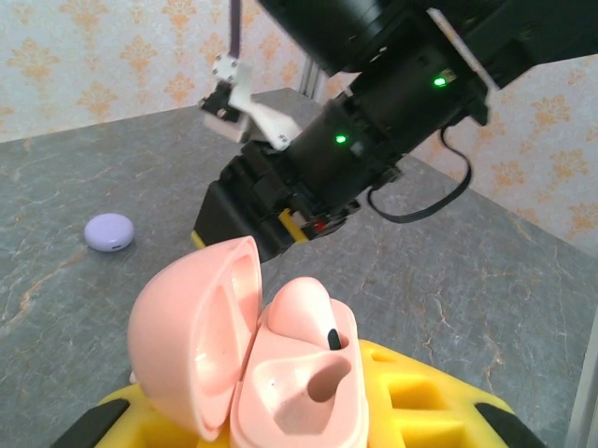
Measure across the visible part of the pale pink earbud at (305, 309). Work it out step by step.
Actual size ≈ 1.2 cm
Edge pixels: (273, 299), (334, 318)
Size in the image = √((334 - 273)² + (318 - 299)²) = 64 px
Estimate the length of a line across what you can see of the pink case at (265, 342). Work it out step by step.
Actual size ≈ 4.0 cm
Edge pixels: (128, 342), (357, 342)
Size in the image = 357 - 128 = 229 px
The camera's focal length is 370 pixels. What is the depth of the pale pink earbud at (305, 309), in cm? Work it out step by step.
Depth = focal length × actual size / size in the image = 370 × 1.2 / 64 = 6.9 cm
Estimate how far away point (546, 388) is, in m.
0.376
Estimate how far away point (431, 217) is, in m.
0.572
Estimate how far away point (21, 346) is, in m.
0.298
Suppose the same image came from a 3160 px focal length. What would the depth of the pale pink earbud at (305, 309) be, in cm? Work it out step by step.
Depth = focal length × actual size / size in the image = 3160 × 1.2 / 64 = 59.2 cm
